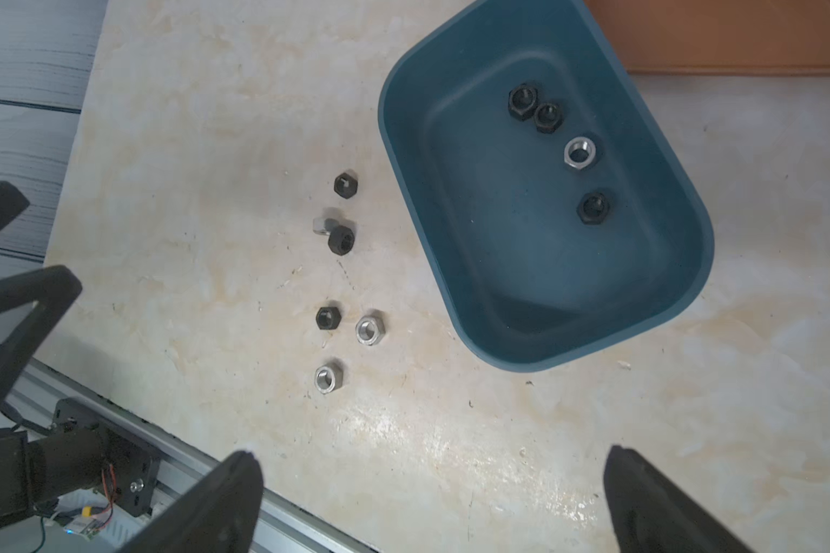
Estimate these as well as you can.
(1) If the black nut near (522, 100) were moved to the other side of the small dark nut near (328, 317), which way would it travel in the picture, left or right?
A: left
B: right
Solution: A
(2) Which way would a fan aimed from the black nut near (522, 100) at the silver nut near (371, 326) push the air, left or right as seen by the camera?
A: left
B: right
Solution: A
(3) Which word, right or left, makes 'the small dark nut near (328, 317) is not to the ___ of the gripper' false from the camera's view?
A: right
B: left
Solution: B
